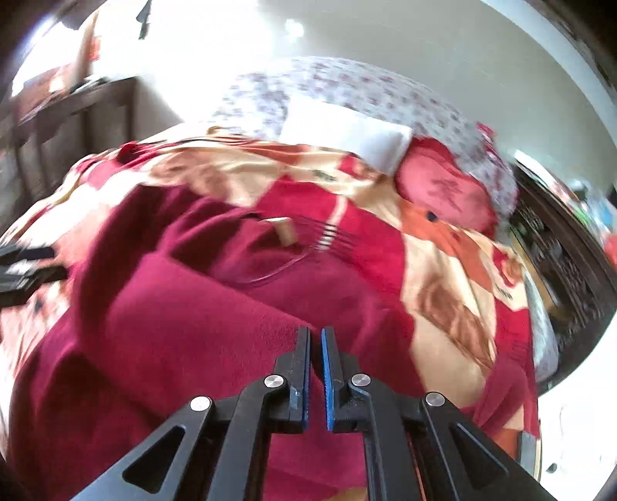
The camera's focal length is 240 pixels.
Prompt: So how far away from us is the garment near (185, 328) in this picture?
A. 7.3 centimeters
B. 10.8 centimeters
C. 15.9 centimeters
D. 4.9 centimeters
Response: C. 15.9 centimeters

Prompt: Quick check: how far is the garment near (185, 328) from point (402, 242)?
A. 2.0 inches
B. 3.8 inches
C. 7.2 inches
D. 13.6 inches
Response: D. 13.6 inches

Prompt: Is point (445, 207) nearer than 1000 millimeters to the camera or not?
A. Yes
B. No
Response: A. Yes

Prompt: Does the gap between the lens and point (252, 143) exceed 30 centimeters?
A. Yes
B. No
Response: A. Yes

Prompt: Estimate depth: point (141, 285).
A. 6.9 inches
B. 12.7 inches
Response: A. 6.9 inches

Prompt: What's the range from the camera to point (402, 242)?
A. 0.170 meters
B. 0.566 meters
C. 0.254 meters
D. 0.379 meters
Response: D. 0.379 meters

